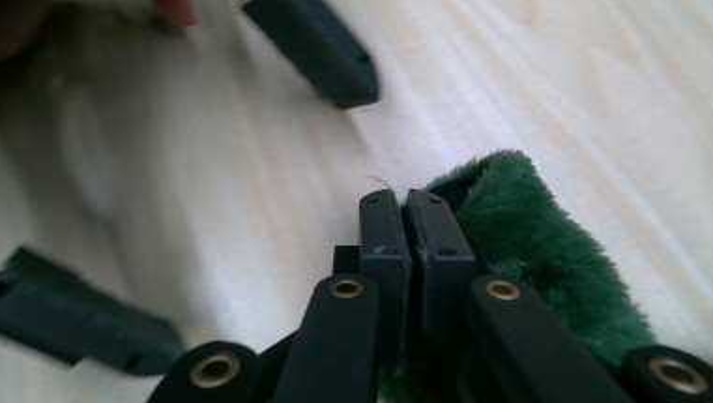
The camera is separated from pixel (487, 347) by 5.7 cm.
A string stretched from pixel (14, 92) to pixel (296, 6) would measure 11.0 cm.
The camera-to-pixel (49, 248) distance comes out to 11.9 cm.
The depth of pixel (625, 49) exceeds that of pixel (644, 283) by 2.7 cm.
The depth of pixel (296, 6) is 10.1 cm.
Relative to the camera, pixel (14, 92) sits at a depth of 13.9 cm.
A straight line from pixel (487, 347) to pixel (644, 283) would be 7.9 cm long.
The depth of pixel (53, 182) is 12.7 cm.
